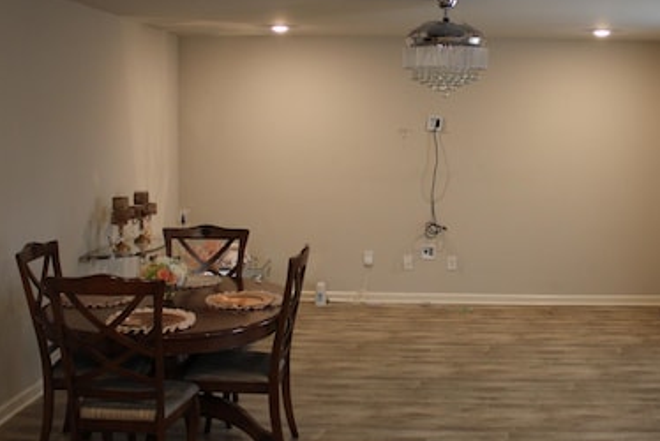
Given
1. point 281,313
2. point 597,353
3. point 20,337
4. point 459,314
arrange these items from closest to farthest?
point 281,313 < point 20,337 < point 597,353 < point 459,314

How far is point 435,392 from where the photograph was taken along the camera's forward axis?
16.4ft

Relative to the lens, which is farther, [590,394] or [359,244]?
[359,244]

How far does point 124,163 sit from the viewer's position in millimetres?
6279

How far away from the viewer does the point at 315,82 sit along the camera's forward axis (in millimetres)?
7289

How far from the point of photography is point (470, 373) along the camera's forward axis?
5369mm

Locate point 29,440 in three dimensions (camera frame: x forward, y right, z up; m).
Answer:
(4.36, -1.55, -1.14)

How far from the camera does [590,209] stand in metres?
7.10

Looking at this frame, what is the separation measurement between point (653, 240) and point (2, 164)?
5426 mm

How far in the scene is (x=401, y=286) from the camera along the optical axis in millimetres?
7413

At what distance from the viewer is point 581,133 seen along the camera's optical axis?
7039 mm

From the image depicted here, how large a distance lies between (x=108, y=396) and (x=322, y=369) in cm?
216

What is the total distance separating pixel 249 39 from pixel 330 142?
1.20m

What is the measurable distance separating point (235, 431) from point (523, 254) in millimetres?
3710

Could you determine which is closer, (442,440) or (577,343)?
(442,440)

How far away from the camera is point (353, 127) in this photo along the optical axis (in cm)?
729

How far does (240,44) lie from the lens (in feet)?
24.1

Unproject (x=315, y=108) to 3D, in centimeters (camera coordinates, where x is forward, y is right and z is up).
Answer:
(732, -13, 104)

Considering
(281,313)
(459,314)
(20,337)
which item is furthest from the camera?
(459,314)

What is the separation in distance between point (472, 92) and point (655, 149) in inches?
70.0

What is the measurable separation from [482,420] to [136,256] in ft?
8.98

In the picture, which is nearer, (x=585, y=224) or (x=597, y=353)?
(x=597, y=353)

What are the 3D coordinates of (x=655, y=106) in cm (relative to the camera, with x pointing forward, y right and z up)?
(695, 299, 104)
